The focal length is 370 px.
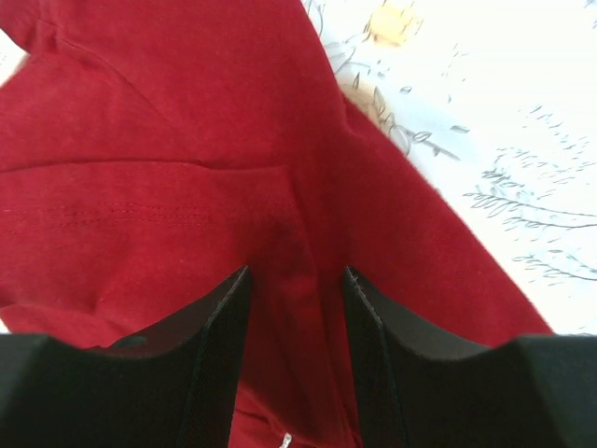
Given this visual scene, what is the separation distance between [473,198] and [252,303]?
0.096 metres

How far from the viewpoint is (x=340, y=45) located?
14.1cm

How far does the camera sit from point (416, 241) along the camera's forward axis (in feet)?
0.442

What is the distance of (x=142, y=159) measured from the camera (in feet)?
0.501

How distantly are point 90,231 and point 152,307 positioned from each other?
41 mm

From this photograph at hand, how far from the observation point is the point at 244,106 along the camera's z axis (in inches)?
5.56

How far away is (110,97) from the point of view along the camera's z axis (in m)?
0.151

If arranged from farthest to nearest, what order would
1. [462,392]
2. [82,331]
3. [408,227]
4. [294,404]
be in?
[82,331], [294,404], [408,227], [462,392]

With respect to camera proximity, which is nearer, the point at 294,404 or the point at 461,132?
the point at 461,132

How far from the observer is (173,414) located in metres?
0.062

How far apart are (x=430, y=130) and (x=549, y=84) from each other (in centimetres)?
4.1

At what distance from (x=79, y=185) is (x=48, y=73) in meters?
0.051

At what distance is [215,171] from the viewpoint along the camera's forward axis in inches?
5.69

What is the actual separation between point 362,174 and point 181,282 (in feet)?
0.282

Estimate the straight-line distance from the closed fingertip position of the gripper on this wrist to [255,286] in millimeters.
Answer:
17

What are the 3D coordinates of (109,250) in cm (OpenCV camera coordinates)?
(-8.0, 1.0, 15.5)

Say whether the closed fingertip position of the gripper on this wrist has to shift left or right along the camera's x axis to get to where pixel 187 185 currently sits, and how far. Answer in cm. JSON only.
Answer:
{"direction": "left", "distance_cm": 4.4}

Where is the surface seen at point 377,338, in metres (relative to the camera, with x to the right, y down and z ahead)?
(0.018, 0.025, 0.082)

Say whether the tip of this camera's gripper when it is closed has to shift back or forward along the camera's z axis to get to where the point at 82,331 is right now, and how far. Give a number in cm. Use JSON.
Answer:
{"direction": "forward", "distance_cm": 4.1}

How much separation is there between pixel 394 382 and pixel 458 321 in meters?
0.082

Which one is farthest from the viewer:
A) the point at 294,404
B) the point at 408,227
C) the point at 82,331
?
the point at 82,331

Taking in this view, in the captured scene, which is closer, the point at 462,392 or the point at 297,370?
the point at 462,392

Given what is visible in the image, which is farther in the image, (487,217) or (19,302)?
(19,302)

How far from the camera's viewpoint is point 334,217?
0.140m

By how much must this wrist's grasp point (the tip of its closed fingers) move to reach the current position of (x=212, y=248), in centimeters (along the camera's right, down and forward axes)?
(-3.4, -1.1, 0.0)

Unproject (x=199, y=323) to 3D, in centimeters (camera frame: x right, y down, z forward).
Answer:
(-2.4, 2.3, 8.7)

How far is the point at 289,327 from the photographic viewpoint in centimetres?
15.0
